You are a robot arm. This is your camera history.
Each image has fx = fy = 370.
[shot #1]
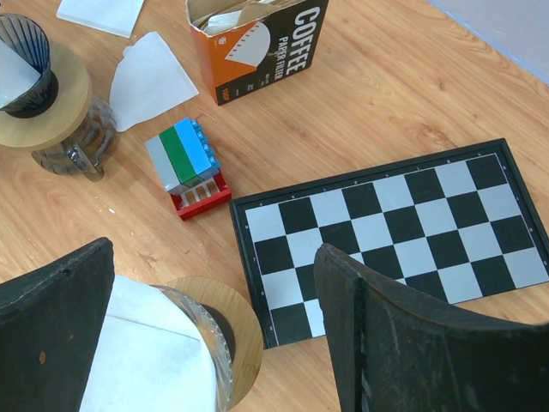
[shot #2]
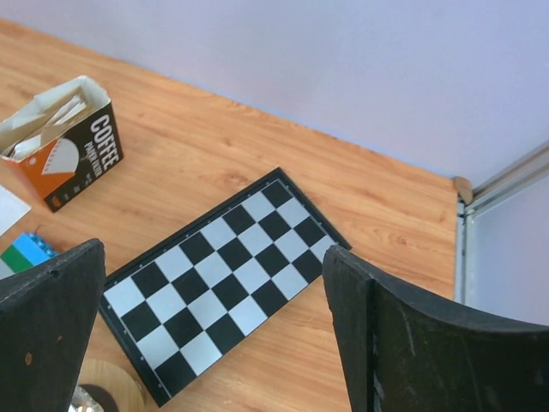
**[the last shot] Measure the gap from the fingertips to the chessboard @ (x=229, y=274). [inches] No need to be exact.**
about 13 in

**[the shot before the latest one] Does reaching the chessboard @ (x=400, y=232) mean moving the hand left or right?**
right

